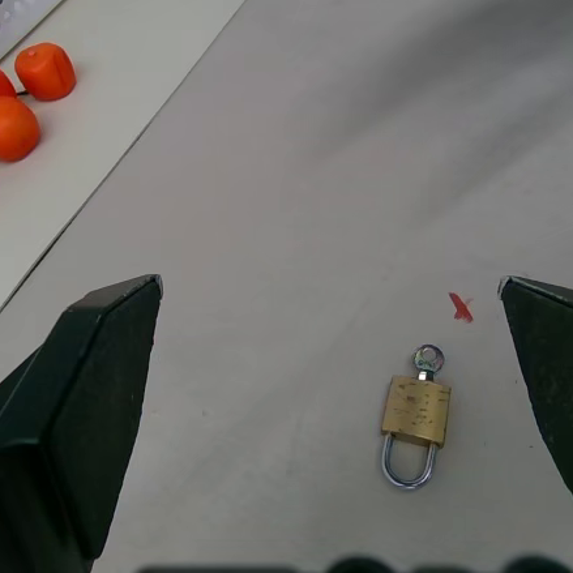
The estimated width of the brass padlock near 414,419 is 2.2 centimetres.
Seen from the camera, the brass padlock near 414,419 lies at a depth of 18.3 centimetres.
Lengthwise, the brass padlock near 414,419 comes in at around 5.4 centimetres.
